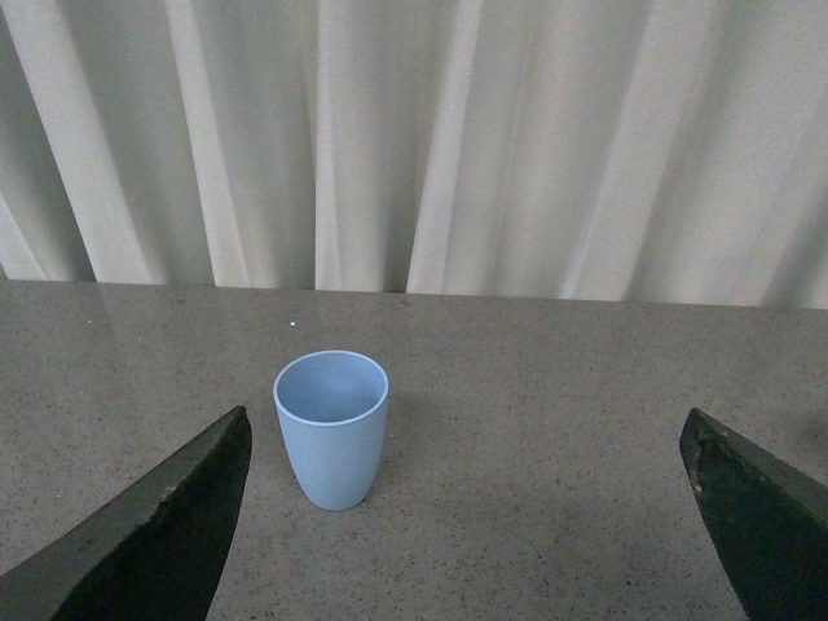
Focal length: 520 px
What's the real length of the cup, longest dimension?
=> About 4.6 inches
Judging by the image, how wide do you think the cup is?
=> About 2.6 inches
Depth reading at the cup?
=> About 15.8 inches
